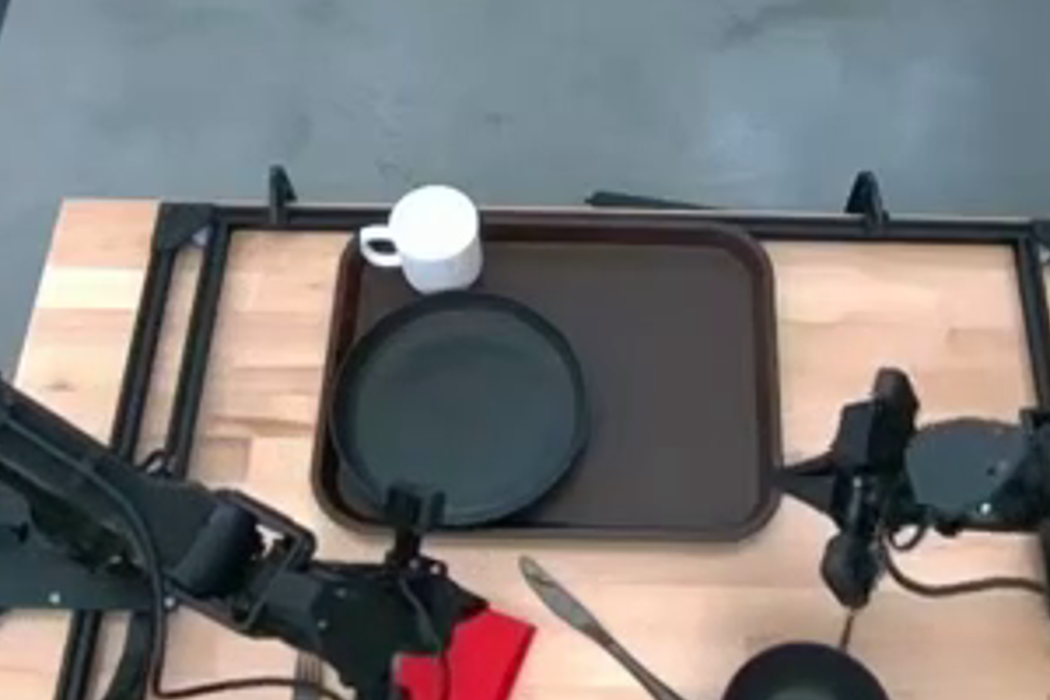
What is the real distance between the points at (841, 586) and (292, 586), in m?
0.372
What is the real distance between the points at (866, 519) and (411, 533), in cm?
33.6
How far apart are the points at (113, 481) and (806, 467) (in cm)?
49.3
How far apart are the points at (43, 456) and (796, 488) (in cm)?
52.4
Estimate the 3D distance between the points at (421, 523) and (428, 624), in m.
0.085
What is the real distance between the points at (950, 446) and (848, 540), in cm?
11.5
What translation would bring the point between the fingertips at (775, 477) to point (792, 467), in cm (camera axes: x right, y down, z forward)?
1.1, -0.9, -1.5
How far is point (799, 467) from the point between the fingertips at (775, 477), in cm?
2.7
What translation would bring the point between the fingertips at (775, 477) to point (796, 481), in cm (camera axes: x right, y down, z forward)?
1.2, 0.1, -2.6
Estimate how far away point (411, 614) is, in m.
0.788
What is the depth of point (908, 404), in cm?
84.3
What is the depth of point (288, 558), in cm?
74.5
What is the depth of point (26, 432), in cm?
69.0
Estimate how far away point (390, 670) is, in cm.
85.2
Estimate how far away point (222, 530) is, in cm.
73.2
